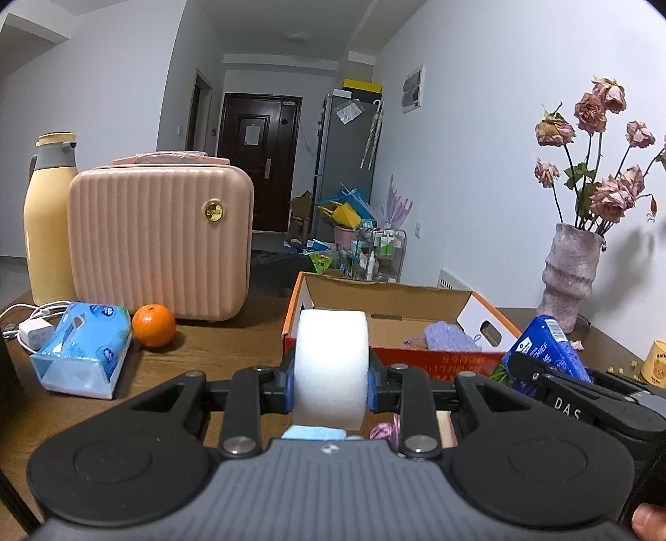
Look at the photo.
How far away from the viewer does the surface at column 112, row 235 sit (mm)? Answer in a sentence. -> Looking through the camera, the surface at column 112, row 235 is about 372 mm away.
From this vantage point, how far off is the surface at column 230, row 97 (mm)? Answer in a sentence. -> Relative to the camera, the surface at column 230, row 97 sits at a depth of 3975 mm.
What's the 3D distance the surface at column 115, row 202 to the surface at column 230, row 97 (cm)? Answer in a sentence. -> The surface at column 115, row 202 and the surface at column 230, row 97 are 464.0 cm apart.
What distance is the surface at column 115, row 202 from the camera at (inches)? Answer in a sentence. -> Along the camera's viewing axis, the surface at column 115, row 202 is 14.1 in out.
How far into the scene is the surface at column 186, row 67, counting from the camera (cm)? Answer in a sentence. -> Looking through the camera, the surface at column 186, row 67 is about 230.8 cm away.
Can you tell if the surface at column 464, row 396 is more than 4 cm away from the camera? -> yes
